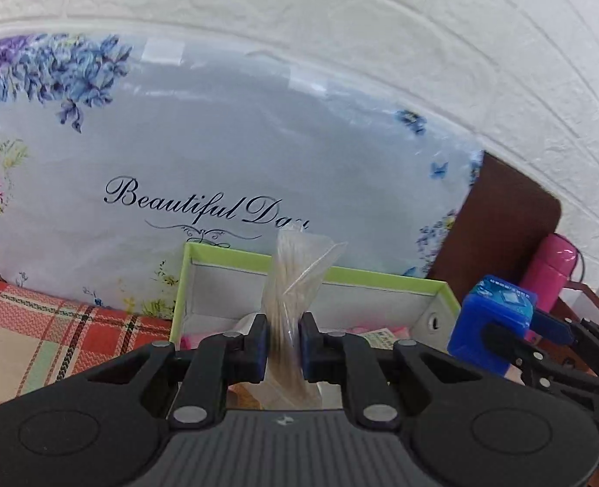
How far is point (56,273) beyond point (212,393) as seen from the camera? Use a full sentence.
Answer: From the camera, point (56,273) is more distant than point (212,393) by 19.3 cm.
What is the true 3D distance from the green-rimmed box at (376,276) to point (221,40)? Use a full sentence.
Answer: The distance from the green-rimmed box at (376,276) to point (221,40) is 25.3 cm.
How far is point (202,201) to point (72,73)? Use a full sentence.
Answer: Going straight from point (202,201) to point (72,73) covers 14.9 cm.
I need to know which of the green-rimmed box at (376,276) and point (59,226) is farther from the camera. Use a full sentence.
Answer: Of the two, the green-rimmed box at (376,276) and point (59,226), the farther is the green-rimmed box at (376,276).
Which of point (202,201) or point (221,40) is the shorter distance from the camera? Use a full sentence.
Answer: Looking at point (202,201) and point (221,40), the camera sits closer to point (221,40).
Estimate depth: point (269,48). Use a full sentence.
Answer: In camera coordinates, point (269,48) has a depth of 21.1 cm.
